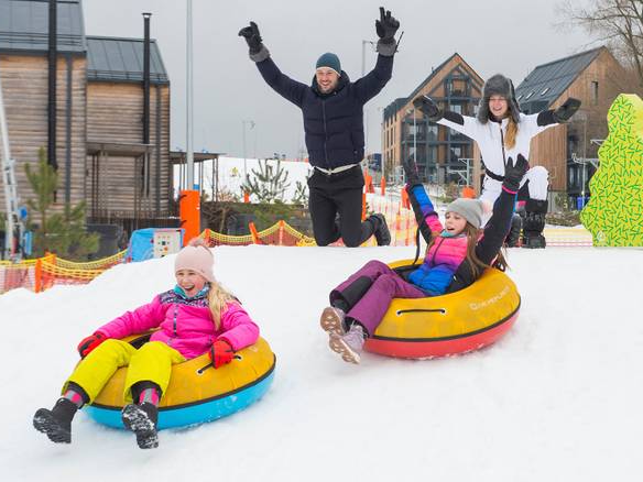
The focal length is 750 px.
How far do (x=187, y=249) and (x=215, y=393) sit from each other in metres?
1.04

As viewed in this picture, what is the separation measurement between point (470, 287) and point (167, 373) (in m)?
2.27

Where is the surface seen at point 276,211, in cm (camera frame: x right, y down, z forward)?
(-156, -102, 2619)

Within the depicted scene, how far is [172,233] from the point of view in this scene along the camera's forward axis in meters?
12.4

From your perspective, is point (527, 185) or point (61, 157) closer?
point (527, 185)

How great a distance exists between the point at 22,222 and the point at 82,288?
8830mm

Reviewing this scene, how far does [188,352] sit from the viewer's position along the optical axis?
481cm

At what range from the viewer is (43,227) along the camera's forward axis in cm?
1646

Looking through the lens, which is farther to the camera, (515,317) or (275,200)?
(275,200)

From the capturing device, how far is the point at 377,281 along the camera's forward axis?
516cm

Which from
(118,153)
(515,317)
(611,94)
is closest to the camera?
(515,317)

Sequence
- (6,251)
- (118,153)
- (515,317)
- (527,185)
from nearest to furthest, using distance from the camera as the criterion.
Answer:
(515,317) < (527,185) < (6,251) < (118,153)

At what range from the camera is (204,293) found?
5.01m

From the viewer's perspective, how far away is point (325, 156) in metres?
8.35

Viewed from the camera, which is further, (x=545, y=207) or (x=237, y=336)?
(x=545, y=207)

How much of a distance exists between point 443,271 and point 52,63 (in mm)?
20142

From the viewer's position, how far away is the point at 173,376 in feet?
14.6

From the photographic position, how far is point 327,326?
4.77 meters

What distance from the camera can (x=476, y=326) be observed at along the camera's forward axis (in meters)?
5.09

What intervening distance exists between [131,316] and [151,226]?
1983cm

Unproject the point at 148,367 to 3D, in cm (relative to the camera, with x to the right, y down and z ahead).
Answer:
(-99, 72, 429)

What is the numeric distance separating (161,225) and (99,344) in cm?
2035

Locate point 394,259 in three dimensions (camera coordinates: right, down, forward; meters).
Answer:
(0.82, 0.20, 8.30)
